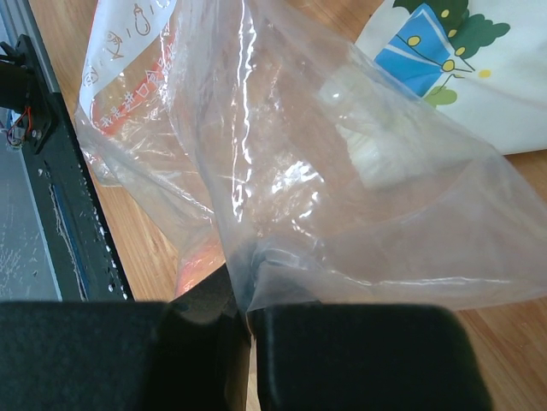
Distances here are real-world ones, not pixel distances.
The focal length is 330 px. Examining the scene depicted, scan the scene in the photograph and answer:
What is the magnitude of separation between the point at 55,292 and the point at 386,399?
0.496 metres

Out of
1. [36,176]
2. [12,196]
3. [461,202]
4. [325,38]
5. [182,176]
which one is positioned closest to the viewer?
[461,202]

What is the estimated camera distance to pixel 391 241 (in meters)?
0.188

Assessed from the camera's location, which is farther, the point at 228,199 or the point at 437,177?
the point at 228,199

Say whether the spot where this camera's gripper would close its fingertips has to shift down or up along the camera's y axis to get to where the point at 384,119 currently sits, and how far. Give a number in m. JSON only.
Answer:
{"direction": "up", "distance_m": 0.065}

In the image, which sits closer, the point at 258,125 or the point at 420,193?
the point at 420,193

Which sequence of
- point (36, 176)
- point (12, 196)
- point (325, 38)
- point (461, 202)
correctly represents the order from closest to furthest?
point (461, 202)
point (325, 38)
point (36, 176)
point (12, 196)

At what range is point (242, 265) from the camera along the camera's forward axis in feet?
0.357

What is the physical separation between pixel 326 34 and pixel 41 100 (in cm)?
43.1

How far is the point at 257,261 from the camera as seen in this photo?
4.42 inches

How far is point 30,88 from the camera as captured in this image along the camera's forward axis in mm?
466

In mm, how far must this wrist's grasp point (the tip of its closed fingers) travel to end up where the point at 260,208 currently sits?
82

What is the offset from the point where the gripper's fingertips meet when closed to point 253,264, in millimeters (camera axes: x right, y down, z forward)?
(1, 1, -39)

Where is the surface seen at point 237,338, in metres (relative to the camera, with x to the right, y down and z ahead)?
(-0.006, 0.026, 0.063)

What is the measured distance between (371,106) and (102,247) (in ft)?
1.054

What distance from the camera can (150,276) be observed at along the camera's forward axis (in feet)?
1.040

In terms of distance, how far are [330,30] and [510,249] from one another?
16.8 centimetres

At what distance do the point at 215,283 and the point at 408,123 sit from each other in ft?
0.444

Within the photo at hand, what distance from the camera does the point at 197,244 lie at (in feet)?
0.886

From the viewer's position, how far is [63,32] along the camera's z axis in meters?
0.450

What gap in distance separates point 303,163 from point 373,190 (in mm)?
51

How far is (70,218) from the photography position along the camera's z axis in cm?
41.0

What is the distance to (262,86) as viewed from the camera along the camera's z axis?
237 millimetres

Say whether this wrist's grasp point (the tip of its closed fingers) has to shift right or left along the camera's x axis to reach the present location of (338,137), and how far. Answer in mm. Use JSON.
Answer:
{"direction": "right", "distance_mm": 48}

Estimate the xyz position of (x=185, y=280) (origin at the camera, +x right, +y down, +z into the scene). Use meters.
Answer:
(-0.073, 0.066, 0.283)

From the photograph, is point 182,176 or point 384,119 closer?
point 384,119

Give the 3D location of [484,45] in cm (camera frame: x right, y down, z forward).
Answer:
(10.0, -7.4, 15.4)
